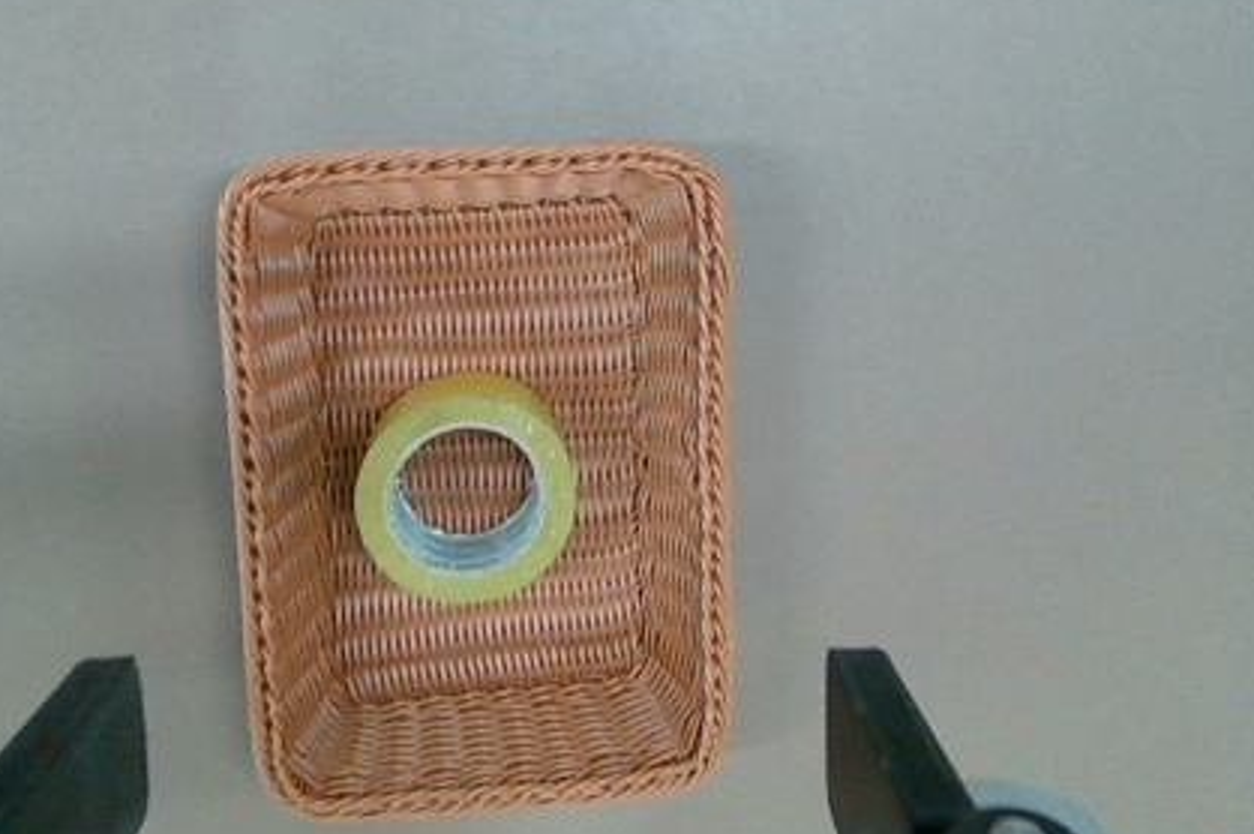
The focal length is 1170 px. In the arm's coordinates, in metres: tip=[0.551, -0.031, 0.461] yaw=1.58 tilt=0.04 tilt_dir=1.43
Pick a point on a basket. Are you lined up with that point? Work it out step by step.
Basket: at (259, 427)
Where the gripper would land: (495, 261)
Error right in the image ≈ -0.116 m
Error up in the image ≈ -0.074 m
Image right, in the arm's axes = (cos(yaw), sin(yaw)) = (cos(1.58), sin(1.58)) = (-0.009, 1.000)
Image up, in the arm's axes = (-sin(yaw), cos(yaw)) = (-1.000, -0.009)
Move = error right × image right + error up × image up = -0.116 × (-0.009, 1.000) + (-0.074) × (-1.000, -0.009) = (0.075, -0.115) m
Goal = tip + move = (0.551, -0.031) + (0.075, -0.115) = (0.626, -0.146) m
Distance to move = √(0.075² + (-0.115)²) = 0.137 m
Lined up (within 0.02 m)? 0.137 ≥ 0.02, so no
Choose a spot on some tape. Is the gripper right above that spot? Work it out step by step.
Tape: at (382, 541)
Where the gripper would land: (495, 261)
Error right in the image ≈ -0.059 m
Error up in the image ≈ -0.136 m
Image right, in the arm's axes = (cos(yaw), sin(yaw)) = (cos(1.58), sin(1.58)) = (-0.009, 1.000)
Image up, in the arm's axes = (-sin(yaw), cos(yaw)) = (-1.000, -0.009)
Move = error right × image right + error up × image up = -0.059 × (-0.009, 1.000) + (-0.136) × (-1.000, -0.009) = (0.137, -0.058) m
Goal = tip + move = (0.551, -0.031) + (0.137, -0.058) = (0.688, -0.089) m
Distance to move = √(0.137² + (-0.058)²) = 0.149 m
Lined up (within 0.02 m)? 0.149 ≥ 0.02, so no
